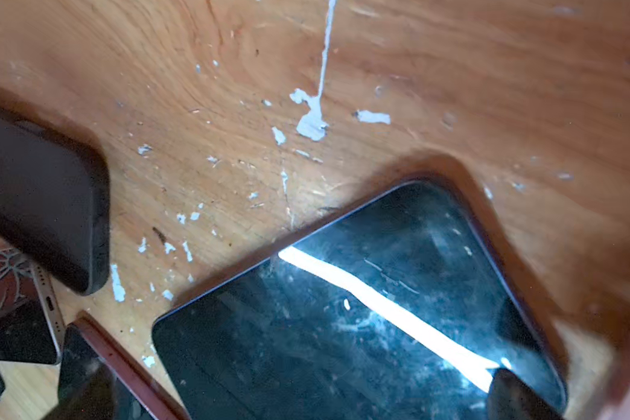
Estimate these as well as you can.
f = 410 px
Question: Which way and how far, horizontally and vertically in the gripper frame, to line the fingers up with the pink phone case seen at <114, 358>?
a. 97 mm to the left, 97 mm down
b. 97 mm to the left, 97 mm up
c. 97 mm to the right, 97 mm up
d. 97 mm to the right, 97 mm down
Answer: a

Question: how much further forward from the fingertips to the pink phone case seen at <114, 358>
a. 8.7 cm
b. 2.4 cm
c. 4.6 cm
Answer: a

